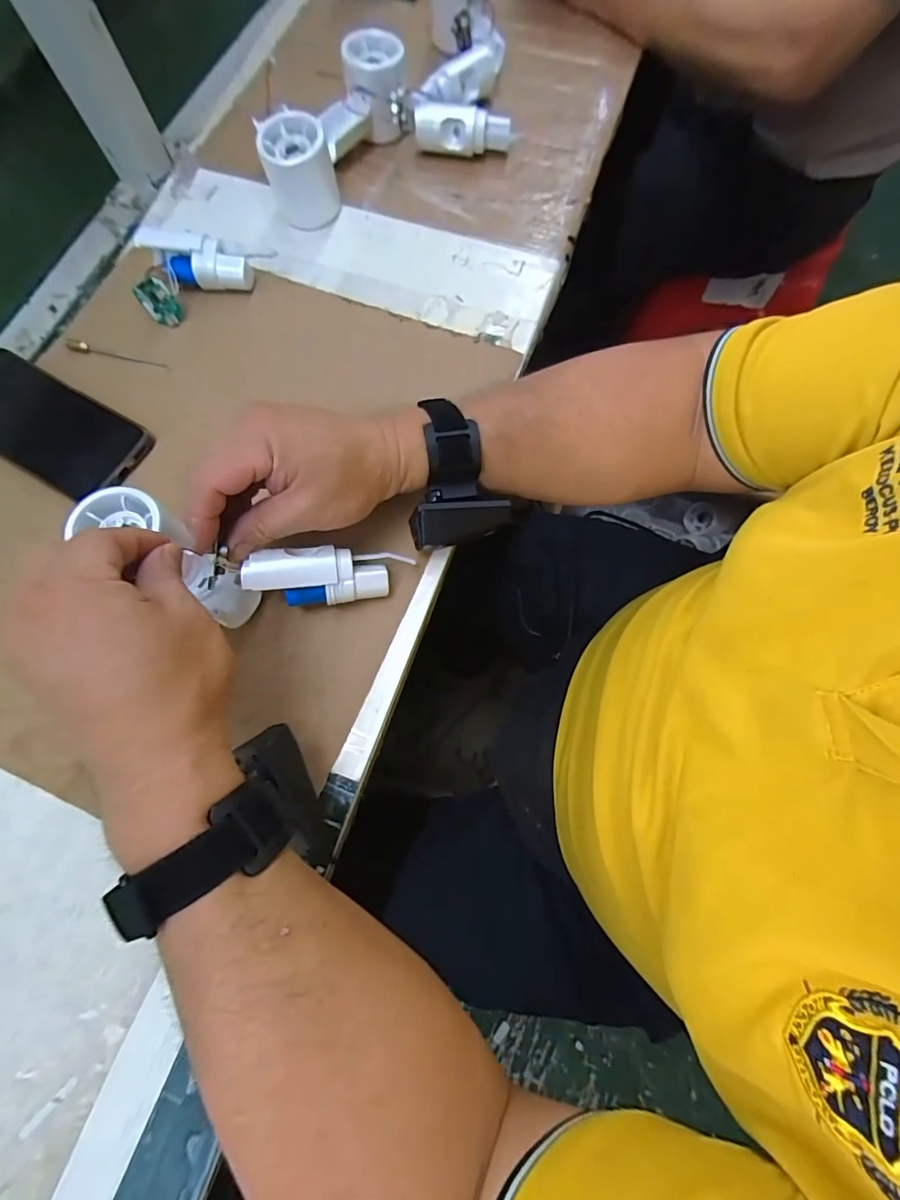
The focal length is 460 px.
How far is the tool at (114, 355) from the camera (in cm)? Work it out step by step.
Opposite edges: (64, 343), (168, 368)
Real span across the line of sight ~ 9.1 cm
Span in pixels = sqrt((168 - 64)**2 + (368 - 343)**2) = 107 px
Depth = focal length * real span / span in pixels = 460 * 9.1 / 107 = 39.1 cm
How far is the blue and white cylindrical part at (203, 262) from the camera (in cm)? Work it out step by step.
Opposite edges: (165, 267), (253, 269)
Real span across the line of sight ~ 7.7 cm
Span in pixels = sqrt((253 - 165)**2 + (269 - 267)**2) = 88 px
Depth = focal length * real span / span in pixels = 460 * 7.7 / 88 = 40.2 cm
